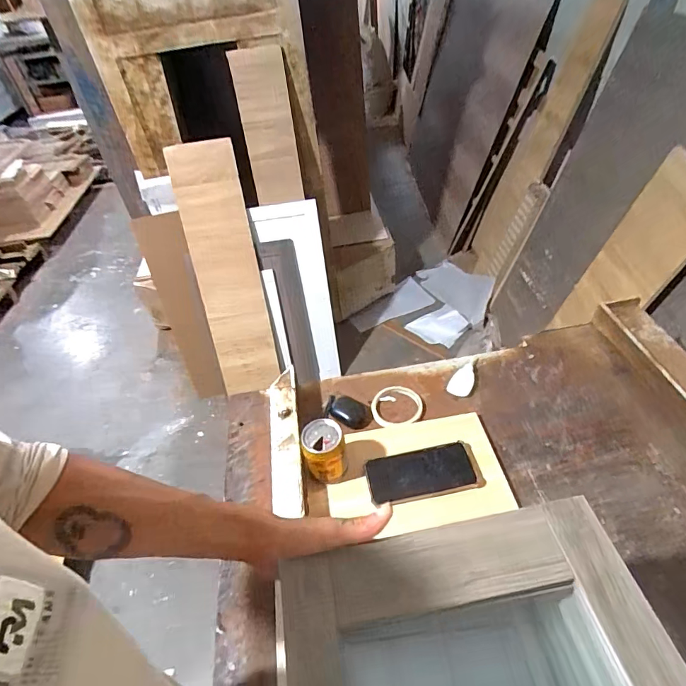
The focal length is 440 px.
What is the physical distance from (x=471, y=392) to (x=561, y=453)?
6.98 inches

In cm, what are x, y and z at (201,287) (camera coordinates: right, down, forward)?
(-53.0, -20.7, 163.4)

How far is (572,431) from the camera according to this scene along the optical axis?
732mm

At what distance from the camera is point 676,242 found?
4.006 feet

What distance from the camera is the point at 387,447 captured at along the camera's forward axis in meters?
0.727

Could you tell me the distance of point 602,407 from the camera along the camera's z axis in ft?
2.490

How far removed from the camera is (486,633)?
42.9 cm

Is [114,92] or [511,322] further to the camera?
[511,322]

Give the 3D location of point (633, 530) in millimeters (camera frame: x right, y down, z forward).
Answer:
(405, 261, 610)

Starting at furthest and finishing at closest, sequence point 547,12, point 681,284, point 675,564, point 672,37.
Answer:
point 547,12 > point 672,37 > point 681,284 > point 675,564

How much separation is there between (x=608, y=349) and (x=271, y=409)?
65.1 centimetres

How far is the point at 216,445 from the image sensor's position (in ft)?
5.959

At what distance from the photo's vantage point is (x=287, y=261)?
64.51 inches

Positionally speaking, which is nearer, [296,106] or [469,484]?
[469,484]

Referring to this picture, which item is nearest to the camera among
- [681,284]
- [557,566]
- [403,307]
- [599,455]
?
[557,566]

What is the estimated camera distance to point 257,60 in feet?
4.025

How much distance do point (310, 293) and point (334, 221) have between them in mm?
712

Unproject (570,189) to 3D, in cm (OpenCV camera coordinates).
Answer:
(89.0, -59.9, 171.2)

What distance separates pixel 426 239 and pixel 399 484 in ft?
7.564

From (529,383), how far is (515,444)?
0.475 ft

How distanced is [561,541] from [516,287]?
163.7 centimetres

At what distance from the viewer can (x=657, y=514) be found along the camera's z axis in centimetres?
62.0

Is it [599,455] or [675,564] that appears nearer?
[675,564]
